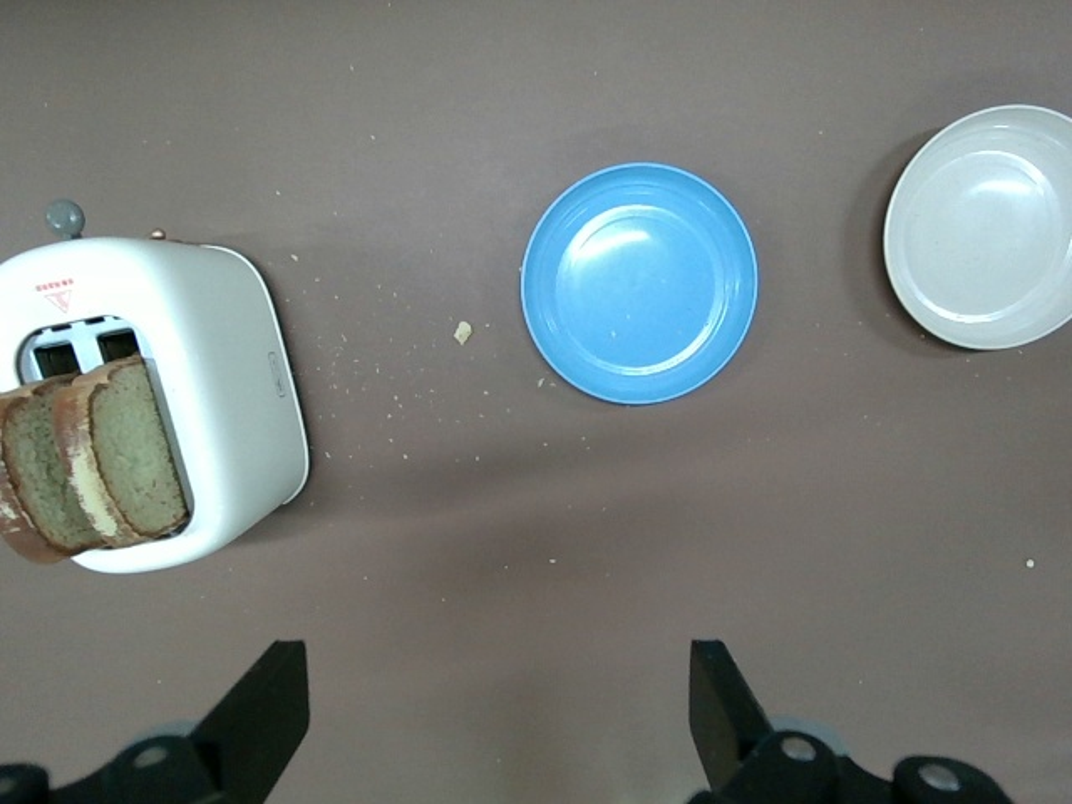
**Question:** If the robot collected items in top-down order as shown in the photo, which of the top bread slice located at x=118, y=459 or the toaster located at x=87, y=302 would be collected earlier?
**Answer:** the toaster

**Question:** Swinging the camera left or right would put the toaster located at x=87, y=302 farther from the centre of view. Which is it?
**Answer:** right

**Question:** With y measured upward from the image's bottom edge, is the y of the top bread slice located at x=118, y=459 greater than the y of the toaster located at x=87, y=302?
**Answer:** no

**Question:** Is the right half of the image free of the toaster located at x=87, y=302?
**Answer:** yes

